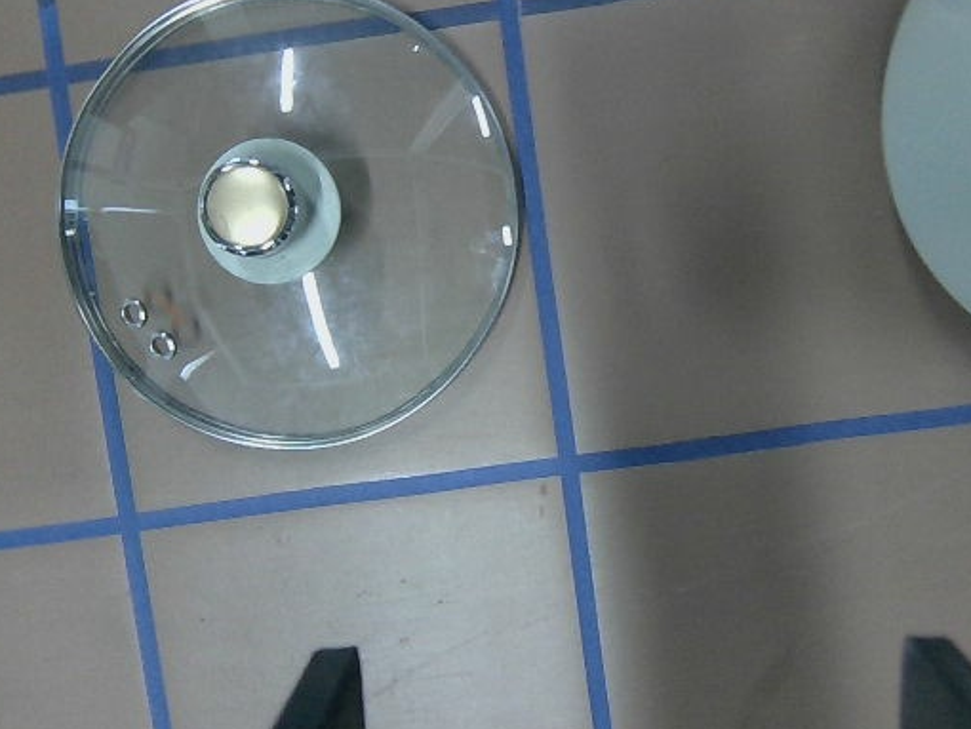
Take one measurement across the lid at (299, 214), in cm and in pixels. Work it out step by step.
Actual size ≈ 24.0 cm
Endpoints: (61, 214), (518, 214)
Apparent size = 518 - 61 = 457 px
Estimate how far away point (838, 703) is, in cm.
46.5
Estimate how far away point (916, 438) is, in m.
0.454
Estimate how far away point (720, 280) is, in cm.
45.3
